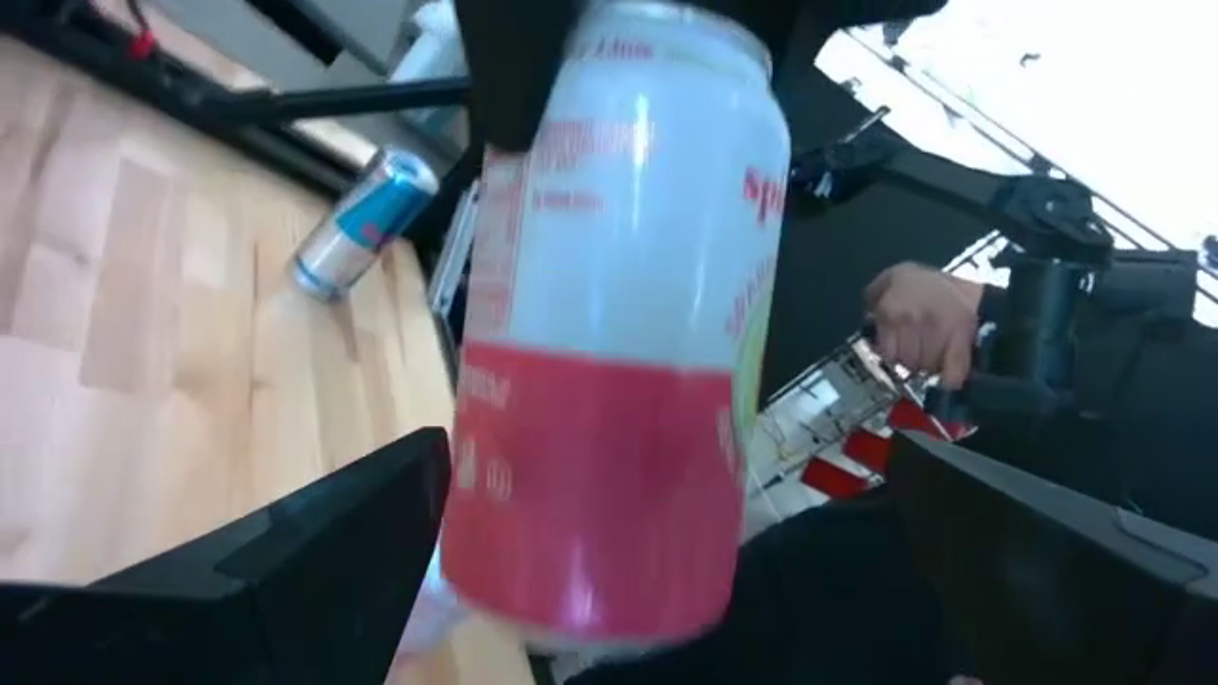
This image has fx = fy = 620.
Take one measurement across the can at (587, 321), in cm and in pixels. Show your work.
Real size ≈ 5.8 cm
Edges: (469, 306), (763, 344)
Size in pixels = √((763 - 469)² + (344 - 306)²) = 296 px
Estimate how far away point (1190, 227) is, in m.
3.139
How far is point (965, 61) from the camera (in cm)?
355.4
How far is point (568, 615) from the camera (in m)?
0.109
